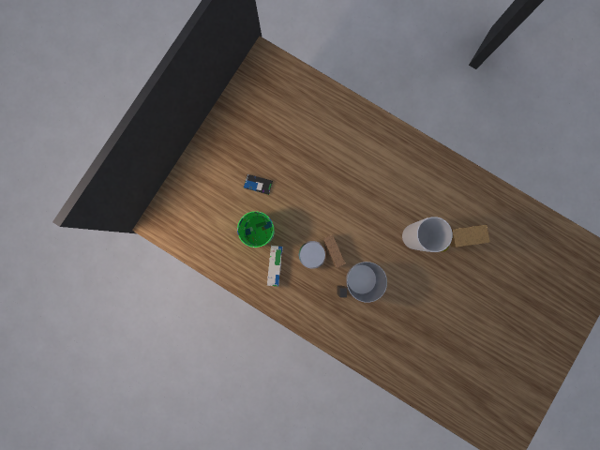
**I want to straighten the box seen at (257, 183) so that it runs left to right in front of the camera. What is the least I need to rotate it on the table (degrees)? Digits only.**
15

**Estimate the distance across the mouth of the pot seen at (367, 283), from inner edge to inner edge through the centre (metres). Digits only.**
0.113

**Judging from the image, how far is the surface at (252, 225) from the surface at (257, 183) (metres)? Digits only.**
0.135

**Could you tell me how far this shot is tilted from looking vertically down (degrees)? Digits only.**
4

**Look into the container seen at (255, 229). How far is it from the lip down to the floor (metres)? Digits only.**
0.095

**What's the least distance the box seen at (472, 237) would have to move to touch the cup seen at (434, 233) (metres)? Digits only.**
0.064

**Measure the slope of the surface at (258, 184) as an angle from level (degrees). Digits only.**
0

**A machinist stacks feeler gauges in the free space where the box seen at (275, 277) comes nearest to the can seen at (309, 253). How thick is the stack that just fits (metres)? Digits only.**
0.052

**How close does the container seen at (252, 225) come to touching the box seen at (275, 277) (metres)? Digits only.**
0.011

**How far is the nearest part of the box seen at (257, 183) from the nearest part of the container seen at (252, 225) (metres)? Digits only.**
0.071

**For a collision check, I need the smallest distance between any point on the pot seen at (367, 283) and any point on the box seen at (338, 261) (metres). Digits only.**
0.019

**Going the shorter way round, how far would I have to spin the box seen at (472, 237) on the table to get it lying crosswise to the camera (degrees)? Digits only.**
8

